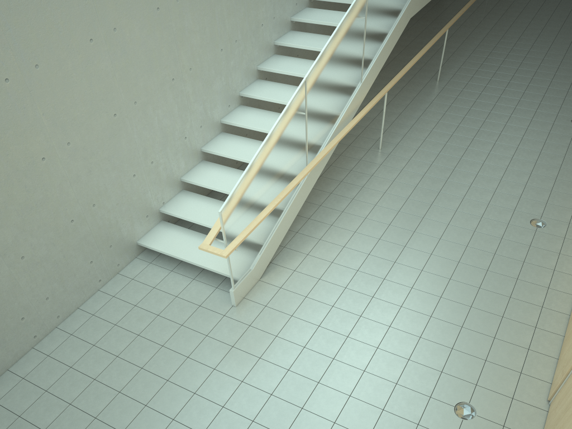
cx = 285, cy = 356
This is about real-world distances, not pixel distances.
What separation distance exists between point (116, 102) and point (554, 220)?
5189 mm

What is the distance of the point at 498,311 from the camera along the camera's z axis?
16.1ft

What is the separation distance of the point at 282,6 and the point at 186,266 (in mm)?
4018

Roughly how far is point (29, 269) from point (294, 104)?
3048 mm

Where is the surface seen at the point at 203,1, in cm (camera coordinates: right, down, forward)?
(-91, -393, 525)

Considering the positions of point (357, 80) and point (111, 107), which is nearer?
point (111, 107)

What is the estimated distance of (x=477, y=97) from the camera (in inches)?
318

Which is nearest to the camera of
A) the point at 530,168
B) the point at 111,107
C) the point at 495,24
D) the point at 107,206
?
the point at 111,107

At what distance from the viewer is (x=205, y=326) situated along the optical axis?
4979 mm

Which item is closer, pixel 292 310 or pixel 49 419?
pixel 49 419

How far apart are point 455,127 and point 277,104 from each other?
2.81 metres

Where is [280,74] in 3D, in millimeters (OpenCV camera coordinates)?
(-79, -4198, 7065)

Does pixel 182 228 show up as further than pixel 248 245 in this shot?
Yes

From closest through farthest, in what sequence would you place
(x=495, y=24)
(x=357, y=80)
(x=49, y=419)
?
(x=49, y=419)
(x=357, y=80)
(x=495, y=24)

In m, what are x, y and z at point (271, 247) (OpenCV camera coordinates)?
(-0.16, -1.23, 5.38)

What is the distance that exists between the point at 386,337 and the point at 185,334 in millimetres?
2053

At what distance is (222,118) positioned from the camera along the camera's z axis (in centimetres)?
624

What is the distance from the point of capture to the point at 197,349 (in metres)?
4.78

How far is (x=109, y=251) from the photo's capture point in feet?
17.6

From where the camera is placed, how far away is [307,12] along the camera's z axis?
687 cm

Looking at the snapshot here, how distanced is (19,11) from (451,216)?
4830 millimetres

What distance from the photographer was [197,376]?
15.0ft

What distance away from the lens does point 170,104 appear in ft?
17.6
